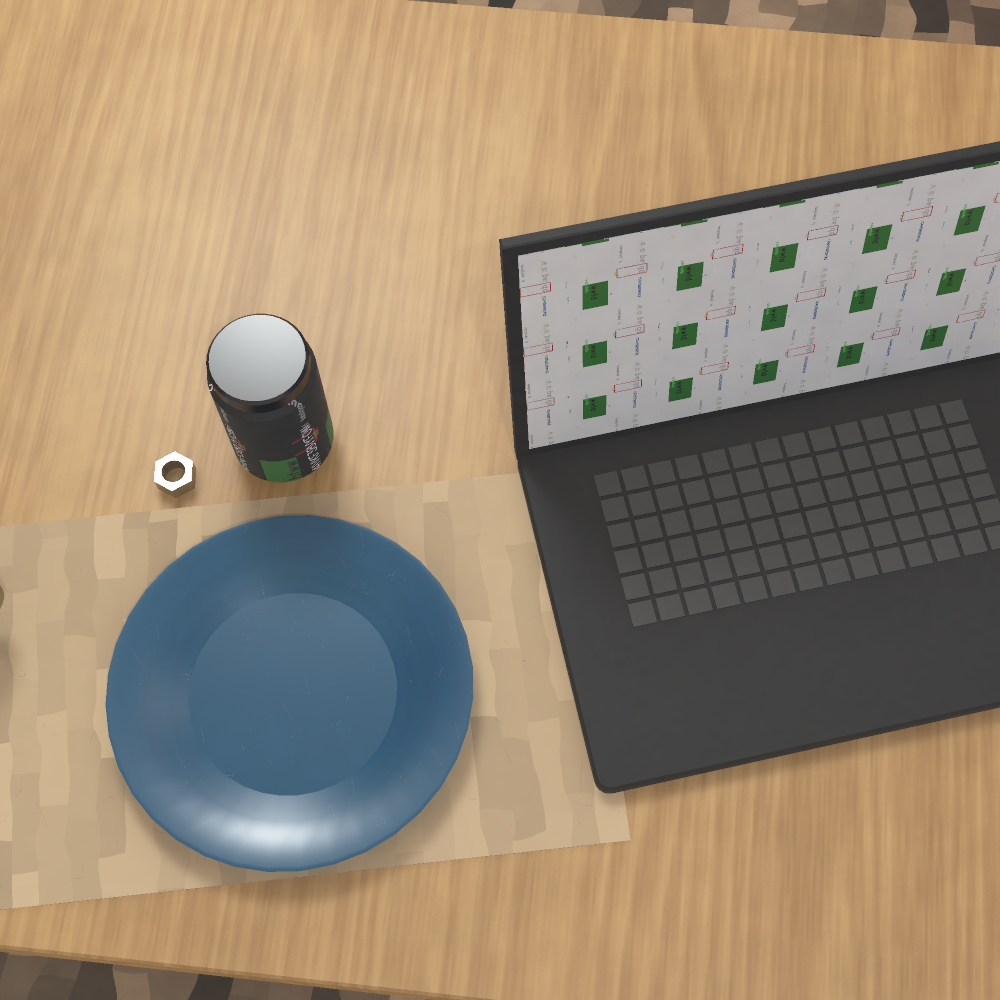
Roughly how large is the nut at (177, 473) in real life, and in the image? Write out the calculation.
True span: about 2.9 cm
Opposite edges: (156, 484), (194, 465)
Span in the image = sqrt((194 - 156)^2 + (484 - 465)^2) = 42 px
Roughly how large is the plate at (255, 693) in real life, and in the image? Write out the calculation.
True span: about 23.7 cm
Opposite edges: (106, 693), (472, 693)
Span in the image = 472 - 106 = 366 px
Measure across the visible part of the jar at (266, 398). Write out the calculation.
True span: about 6.7 cm
Opposite edges: (220, 414), (320, 381)
Span in the image = sqrt((320 - 220)^2 + (414 - 381)^2) = 105 px
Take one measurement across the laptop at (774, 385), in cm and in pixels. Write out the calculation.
True span: about 35.6 cm
Opposite edges: (736, 193), (844, 741)
Span in the image = sqrt((844 - 736)^2 + (741 - 193)^2) = 559 px
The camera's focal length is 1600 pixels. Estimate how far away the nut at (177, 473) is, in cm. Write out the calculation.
Depth = focal length * true span / span in the image = 1600 * 2.9 / 42 = 110.5 cm
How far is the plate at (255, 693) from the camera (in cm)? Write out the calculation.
Depth = focal length * true span / span in the image = 1600 * 23.7 / 366 = 103.6 cm
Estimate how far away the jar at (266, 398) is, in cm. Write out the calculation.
Depth = focal length * true span / span in the image = 1600 * 6.7 / 105 = 102.1 cm
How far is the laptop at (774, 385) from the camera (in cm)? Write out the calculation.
Depth = focal length * true span / span in the image = 1600 * 35.6 / 559 = 101.9 cm
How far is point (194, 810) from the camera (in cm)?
101.2
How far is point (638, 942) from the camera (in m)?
0.99
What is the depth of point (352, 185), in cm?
120.3
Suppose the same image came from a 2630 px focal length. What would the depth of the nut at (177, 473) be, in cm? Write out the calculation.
Depth = focal length * true span / span in the image = 2630 * 2.9 / 42 = 181.6 cm
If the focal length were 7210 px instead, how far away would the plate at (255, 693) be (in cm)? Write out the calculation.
Depth = focal length * true span / span in the image = 7210 * 23.7 / 366 = 466.9 cm
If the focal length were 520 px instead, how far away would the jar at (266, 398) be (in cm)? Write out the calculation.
Depth = focal length * true span / span in the image = 520 * 6.7 / 105 = 33.2 cm
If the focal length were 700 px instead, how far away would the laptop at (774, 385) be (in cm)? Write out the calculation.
Depth = focal length * true span / span in the image = 700 * 35.6 / 559 = 44.6 cm
